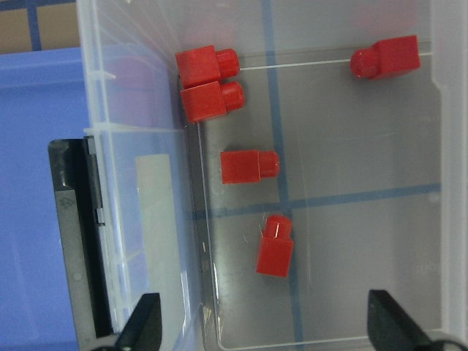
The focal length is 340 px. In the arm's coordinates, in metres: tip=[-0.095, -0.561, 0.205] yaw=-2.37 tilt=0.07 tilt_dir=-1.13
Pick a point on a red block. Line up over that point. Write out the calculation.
Red block: pixel (392, 58)
Spot straight below the gripper: (245, 220)
Gap right in the picture ≈ 0.141 m
Gap up in the picture ≈ 0.158 m
Picture right, in the arm's axes = (cos(yaw), sin(yaw)) = (cos(-2.37), sin(-2.37)) = (-0.717, -0.697)
Picture up, in the arm's axes = (-sin(yaw), cos(yaw)) = (0.697, -0.717)
Move = gap right × picture right + gap up × picture up = 0.141 × (-0.717, -0.697) + 0.158 × (0.697, -0.717) = (0.009, -0.212) m
Goal = tip + move = (-0.095, -0.561) + (0.009, -0.212) = (-0.086, -0.773) m
Length of the move = √(0.009² + (-0.212)²) = 0.212 m
Lined up to begin with (within 0.02 m)? 0.212 ≥ 0.02, so no
